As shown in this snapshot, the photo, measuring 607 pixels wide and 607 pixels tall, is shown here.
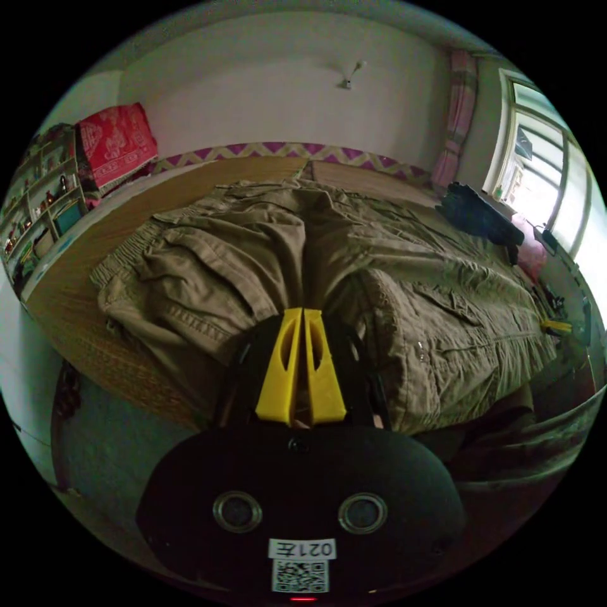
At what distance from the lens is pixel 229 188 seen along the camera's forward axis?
1.293 feet

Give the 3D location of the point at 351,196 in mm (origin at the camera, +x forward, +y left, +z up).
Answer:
(459, -127, 337)

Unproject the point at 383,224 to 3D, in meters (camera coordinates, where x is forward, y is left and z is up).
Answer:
(0.362, -0.173, 0.195)

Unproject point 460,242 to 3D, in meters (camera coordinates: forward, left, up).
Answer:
(0.412, -0.479, 0.210)

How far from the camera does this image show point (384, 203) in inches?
18.46

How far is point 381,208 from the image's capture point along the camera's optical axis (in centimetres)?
43.7

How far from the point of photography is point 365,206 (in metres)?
0.429

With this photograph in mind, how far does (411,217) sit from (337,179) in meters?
0.491

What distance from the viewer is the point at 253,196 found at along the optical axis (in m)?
0.372

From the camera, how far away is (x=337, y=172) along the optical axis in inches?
36.17

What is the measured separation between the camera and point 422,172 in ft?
4.762

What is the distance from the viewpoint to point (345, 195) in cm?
44.2

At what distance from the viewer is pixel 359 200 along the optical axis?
0.451m

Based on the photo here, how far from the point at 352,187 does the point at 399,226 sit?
407 mm
